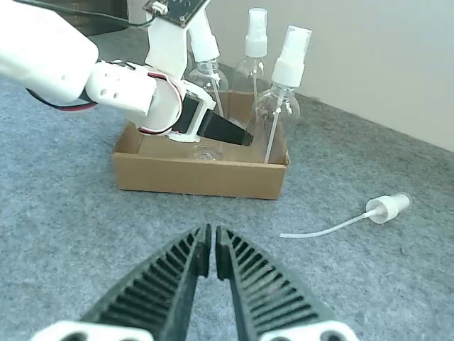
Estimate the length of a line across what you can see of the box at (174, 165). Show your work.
Actual size ≈ 15.0 cm
Edge pixels: (114, 154), (282, 185)
Size in pixels = √((282 − 114)² + (185 − 154)²) = 171 px
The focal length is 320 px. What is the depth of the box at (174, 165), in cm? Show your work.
Depth = focal length × actual size / size in pixels = 320 × 15.0 / 171 = 28.1 cm
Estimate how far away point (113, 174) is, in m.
0.32
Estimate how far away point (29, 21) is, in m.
0.16
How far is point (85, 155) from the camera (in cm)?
33.6
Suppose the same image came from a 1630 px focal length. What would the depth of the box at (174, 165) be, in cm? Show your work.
Depth = focal length × actual size / size in pixels = 1630 × 15.0 / 171 = 143.0 cm
